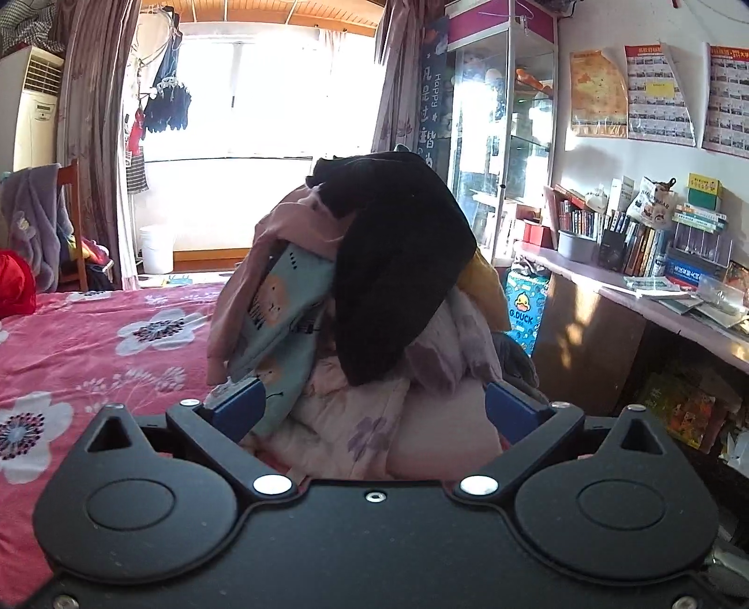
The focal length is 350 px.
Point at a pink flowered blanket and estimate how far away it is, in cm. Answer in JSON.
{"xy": [87, 352], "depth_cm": 52.9}
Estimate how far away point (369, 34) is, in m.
2.73
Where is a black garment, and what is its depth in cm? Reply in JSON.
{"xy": [409, 241], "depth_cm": 39.6}
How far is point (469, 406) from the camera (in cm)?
35.3
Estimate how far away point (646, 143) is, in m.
1.02
